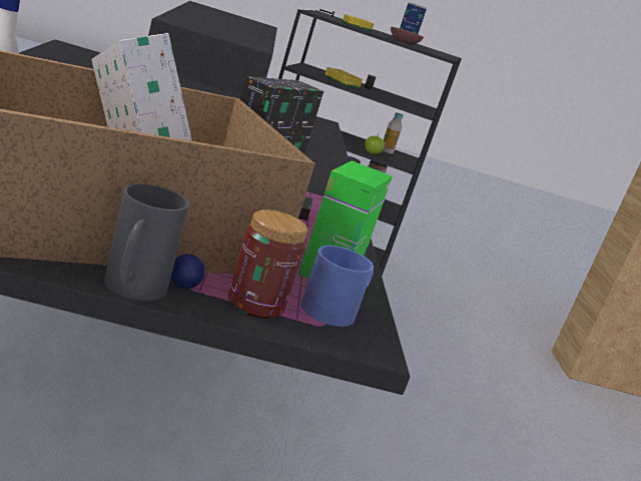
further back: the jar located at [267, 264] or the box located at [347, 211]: The box
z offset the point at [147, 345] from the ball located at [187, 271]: 118.3 centimeters
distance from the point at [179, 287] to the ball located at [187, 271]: 2.9 centimeters
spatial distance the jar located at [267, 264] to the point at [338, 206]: 18.5 centimeters
